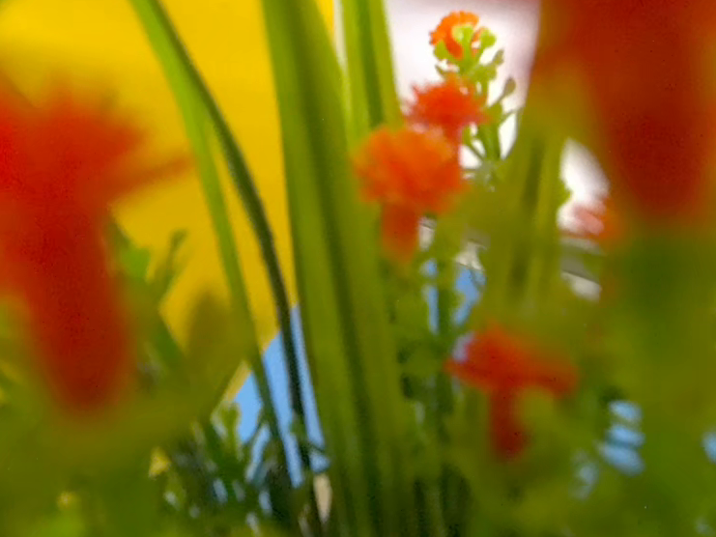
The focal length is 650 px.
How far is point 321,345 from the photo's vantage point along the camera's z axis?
94 mm

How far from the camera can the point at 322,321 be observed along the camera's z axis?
9.4 centimetres

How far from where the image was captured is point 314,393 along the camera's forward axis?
0.096 meters

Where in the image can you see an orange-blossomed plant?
(409, 173)

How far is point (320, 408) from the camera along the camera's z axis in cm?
9.5
